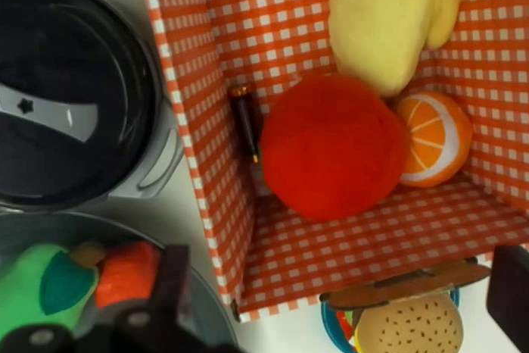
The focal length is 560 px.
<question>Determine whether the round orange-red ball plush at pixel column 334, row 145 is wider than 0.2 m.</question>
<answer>No</answer>
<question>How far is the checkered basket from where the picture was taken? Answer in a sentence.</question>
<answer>The checkered basket has a depth from the camera of 0.338 m.</answer>
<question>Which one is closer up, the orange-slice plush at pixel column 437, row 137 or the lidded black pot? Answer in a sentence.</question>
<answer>From the camera's viewpoint, the closer of the orange-slice plush at pixel column 437, row 137 and the lidded black pot is the lidded black pot.</answer>
